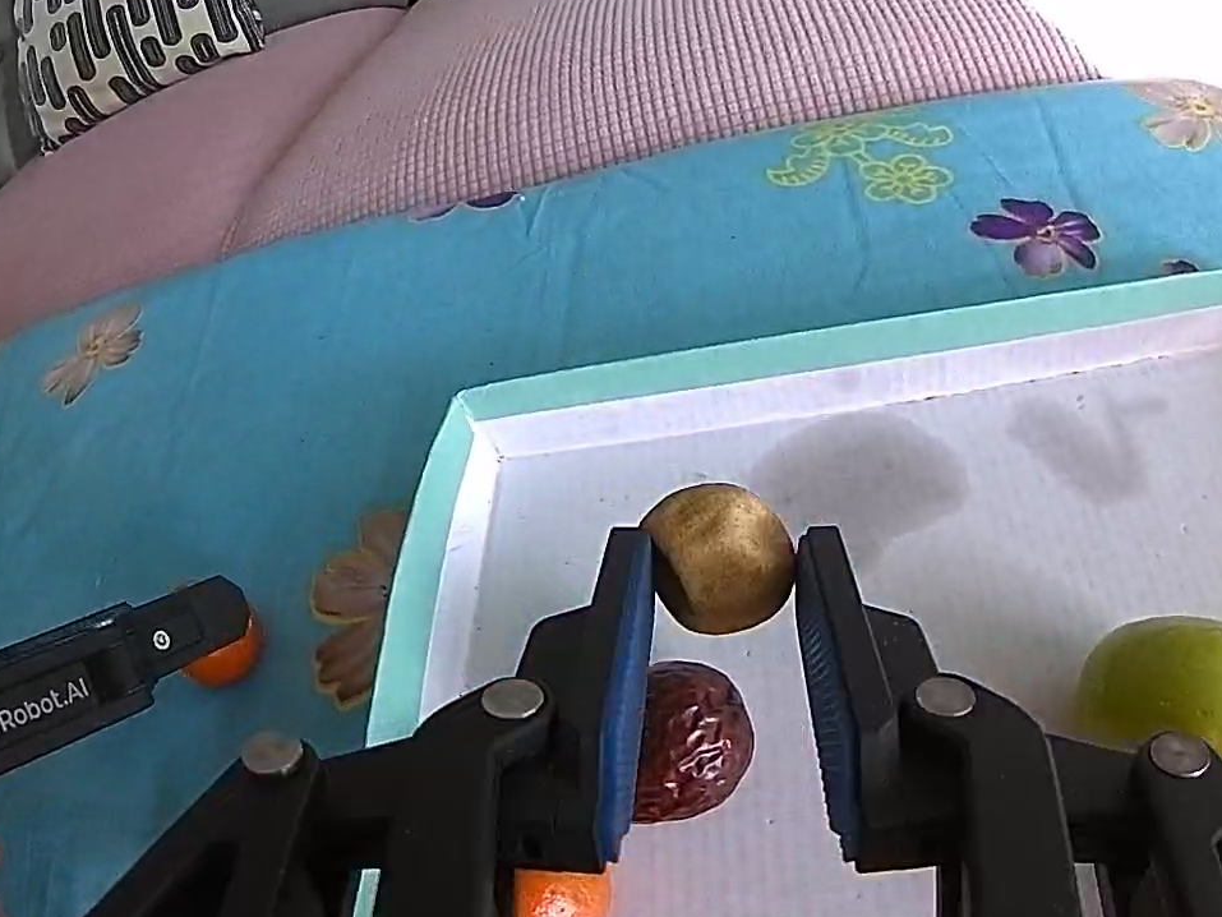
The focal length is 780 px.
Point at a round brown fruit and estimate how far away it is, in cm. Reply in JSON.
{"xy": [720, 584], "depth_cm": 11.4}
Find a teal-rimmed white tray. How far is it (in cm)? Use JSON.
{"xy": [848, 335], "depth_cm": 21.7}
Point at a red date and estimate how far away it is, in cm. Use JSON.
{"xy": [701, 750], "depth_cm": 14.4}
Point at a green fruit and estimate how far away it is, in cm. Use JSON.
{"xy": [1186, 692], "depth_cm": 12.1}
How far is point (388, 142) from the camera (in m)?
0.44
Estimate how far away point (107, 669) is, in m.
0.11
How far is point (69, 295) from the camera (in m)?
0.45
